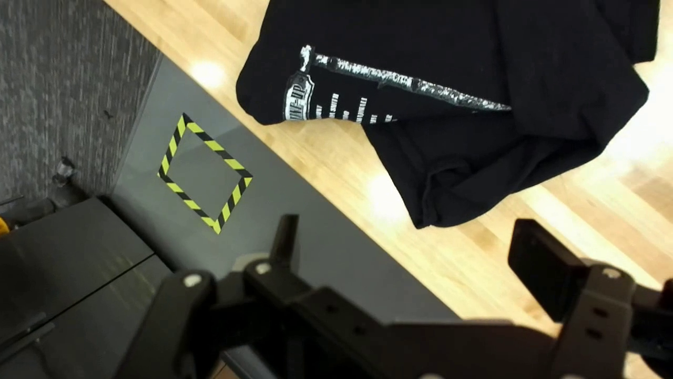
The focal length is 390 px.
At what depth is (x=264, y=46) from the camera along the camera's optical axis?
45.1cm

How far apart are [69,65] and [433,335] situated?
2.47 metres

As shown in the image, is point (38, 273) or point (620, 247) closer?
point (620, 247)

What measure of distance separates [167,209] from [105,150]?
1.574ft

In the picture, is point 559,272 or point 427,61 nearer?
point 559,272

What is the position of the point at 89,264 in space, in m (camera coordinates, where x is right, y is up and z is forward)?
(-1.271, -0.386, 1.987)

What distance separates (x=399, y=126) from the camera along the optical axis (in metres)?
0.45

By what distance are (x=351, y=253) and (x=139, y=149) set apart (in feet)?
4.06

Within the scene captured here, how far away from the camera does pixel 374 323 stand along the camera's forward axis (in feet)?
0.28

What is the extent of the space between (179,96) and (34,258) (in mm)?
1068

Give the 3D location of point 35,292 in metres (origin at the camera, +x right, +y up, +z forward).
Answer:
(-1.394, -0.476, 1.787)

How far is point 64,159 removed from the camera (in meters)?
2.29

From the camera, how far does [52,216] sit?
6.701ft

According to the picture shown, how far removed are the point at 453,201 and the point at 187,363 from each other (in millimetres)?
410

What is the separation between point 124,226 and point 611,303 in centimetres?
247.9

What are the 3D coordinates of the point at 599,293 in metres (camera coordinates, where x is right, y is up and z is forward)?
(0.067, -0.027, 0.099)

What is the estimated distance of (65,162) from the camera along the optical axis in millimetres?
2265

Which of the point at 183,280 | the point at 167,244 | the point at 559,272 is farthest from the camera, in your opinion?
the point at 167,244

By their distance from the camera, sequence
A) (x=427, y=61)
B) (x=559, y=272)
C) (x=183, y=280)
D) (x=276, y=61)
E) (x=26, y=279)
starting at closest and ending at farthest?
1. (x=183, y=280)
2. (x=559, y=272)
3. (x=427, y=61)
4. (x=276, y=61)
5. (x=26, y=279)

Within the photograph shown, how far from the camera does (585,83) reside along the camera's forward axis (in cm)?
33.3

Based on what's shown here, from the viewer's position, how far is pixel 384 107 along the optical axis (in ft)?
1.37

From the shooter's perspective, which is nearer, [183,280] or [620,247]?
[183,280]

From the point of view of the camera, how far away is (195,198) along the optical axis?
77.31 inches
